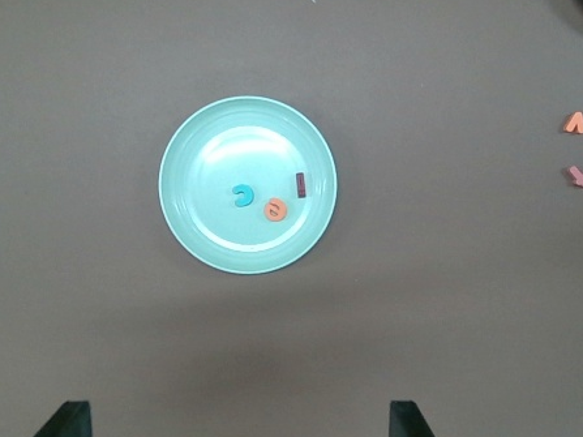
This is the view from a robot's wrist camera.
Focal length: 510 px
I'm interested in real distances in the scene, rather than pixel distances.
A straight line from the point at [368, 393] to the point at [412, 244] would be 18.6 centimeters long.
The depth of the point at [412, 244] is 60.0 centimeters.
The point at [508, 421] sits 62.1 centimeters from the camera.
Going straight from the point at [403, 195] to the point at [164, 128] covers 28.6 centimeters.
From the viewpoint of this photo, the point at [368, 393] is 60.7 centimeters away.
